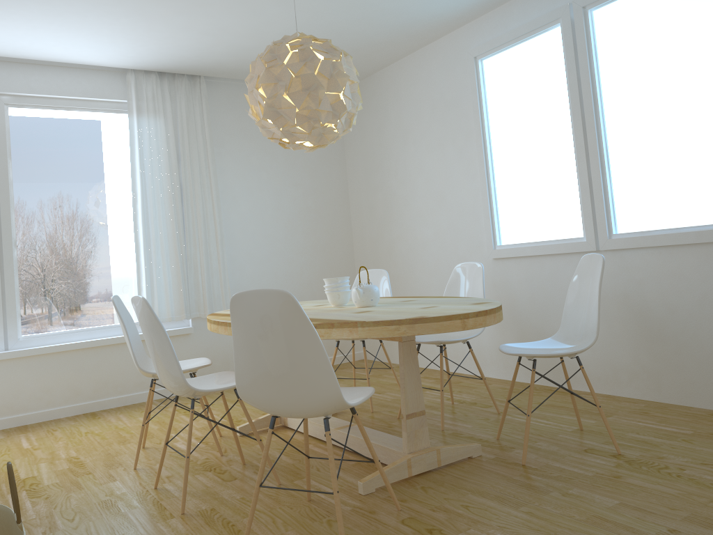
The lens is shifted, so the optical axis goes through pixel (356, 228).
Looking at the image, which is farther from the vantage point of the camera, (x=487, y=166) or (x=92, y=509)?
(x=487, y=166)

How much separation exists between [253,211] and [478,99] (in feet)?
7.43

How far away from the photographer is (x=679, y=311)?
11.3 ft

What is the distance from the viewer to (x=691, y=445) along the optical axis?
279cm

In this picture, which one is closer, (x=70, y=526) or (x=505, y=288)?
(x=70, y=526)

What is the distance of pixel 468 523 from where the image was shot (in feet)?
7.19

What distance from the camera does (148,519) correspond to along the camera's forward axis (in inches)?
98.3

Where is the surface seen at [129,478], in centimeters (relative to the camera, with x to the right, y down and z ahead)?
(-112, 123, 304)

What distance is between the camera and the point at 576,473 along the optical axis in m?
2.58

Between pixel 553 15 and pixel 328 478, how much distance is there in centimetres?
313

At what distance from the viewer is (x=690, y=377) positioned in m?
3.41

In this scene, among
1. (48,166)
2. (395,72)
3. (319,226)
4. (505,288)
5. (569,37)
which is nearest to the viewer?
(569,37)

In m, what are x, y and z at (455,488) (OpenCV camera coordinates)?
(0.41, 1.07, 2.53)

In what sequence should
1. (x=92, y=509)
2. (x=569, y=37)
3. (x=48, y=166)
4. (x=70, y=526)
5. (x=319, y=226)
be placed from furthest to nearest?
(x=319, y=226) > (x=48, y=166) > (x=569, y=37) > (x=92, y=509) > (x=70, y=526)

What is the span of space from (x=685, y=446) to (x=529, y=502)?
3.11 feet

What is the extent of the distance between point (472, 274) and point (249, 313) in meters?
2.08

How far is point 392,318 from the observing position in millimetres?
2423

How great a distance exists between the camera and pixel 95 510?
8.67 ft

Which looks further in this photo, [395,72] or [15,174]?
[395,72]

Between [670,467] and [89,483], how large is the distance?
2659 mm

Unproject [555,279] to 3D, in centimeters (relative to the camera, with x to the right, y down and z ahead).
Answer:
(134, 34, 414)

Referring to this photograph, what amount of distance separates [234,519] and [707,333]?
102 inches

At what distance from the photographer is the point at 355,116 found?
3.42 meters
